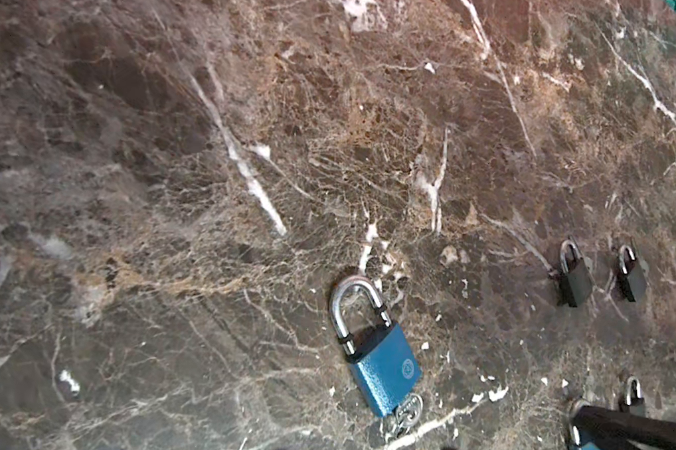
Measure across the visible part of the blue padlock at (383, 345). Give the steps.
Actual span ≈ 3.5 cm
Edges: (350, 362), (404, 335)
Span in the image = √((404 - 350)² + (362 - 335)²) = 60 px
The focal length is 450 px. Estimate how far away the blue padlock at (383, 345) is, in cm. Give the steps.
Depth = focal length · actual span / span in the image = 450 · 3.5 / 60 = 26.2 cm
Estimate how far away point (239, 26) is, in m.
0.231
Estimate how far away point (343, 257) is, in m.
0.256
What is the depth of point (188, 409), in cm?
20.0
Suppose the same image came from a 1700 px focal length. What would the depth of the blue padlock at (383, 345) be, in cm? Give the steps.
Depth = focal length · actual span / span in the image = 1700 · 3.5 / 60 = 99.2 cm
